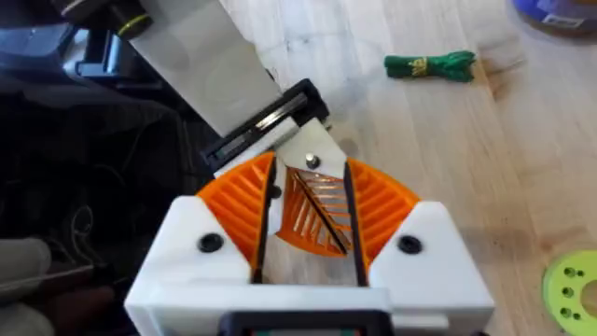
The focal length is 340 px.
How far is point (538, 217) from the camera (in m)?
0.36
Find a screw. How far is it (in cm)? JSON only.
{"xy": [312, 161], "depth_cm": 24.9}
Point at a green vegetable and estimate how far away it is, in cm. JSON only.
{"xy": [431, 65], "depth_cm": 39.7}
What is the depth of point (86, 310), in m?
1.18
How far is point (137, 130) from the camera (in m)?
1.64
